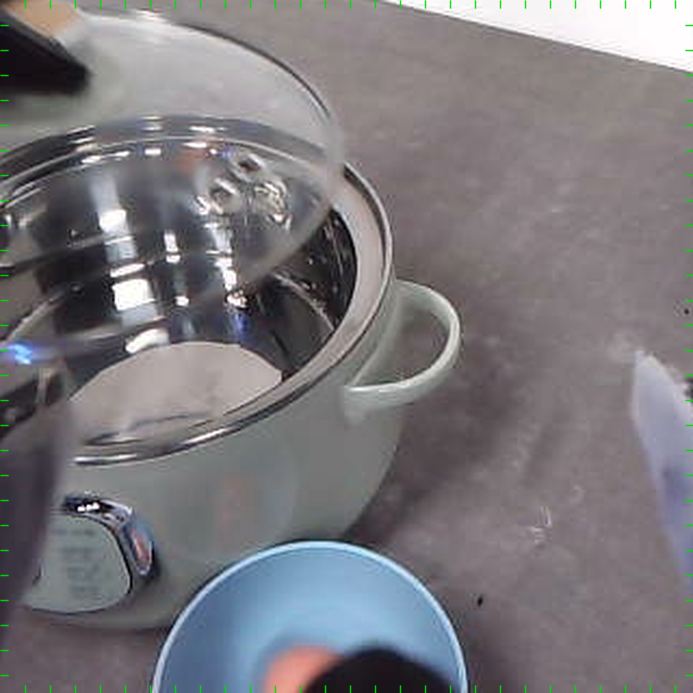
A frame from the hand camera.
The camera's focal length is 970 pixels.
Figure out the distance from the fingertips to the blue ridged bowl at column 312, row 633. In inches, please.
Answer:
13.1 inches
